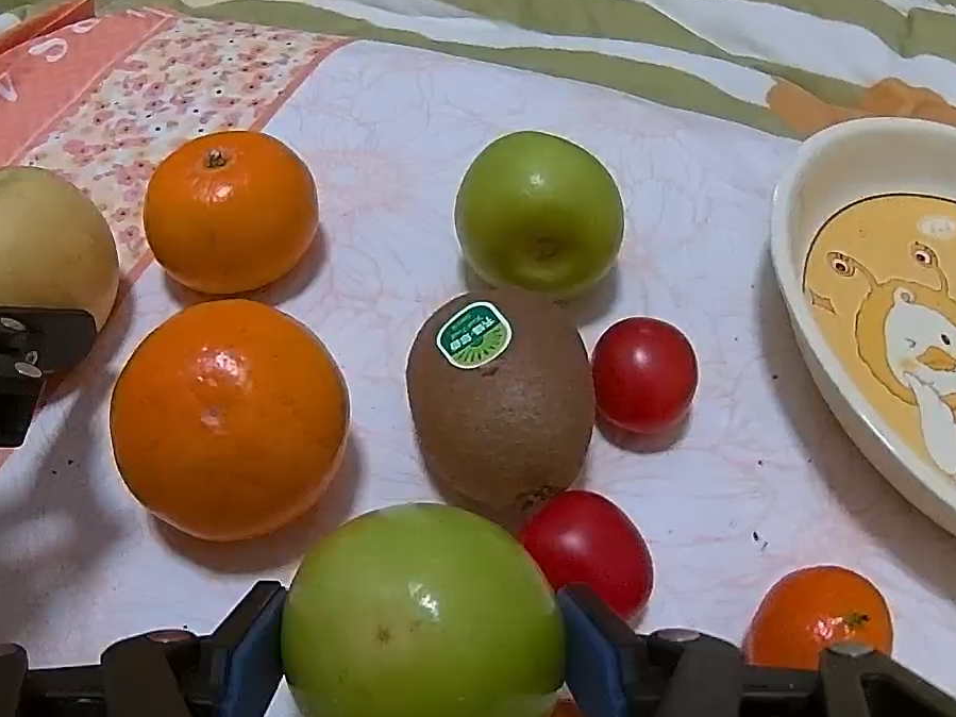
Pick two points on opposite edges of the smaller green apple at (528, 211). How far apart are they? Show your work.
True size ≈ 5.2 cm
Edges: (455, 198), (625, 229)
Size in pixels = √((625 - 455)² + (229 - 198)²) = 173 px
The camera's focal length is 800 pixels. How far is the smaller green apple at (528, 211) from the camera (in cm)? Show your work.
Depth = focal length · true size / size in pixels = 800 · 5.2 / 173 = 24.0 cm
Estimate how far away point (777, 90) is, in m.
0.616
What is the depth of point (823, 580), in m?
0.171
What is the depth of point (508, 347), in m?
0.197
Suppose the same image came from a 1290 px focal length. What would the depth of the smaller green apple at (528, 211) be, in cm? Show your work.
Depth = focal length · true size / size in pixels = 1290 · 5.2 / 173 = 38.8 cm
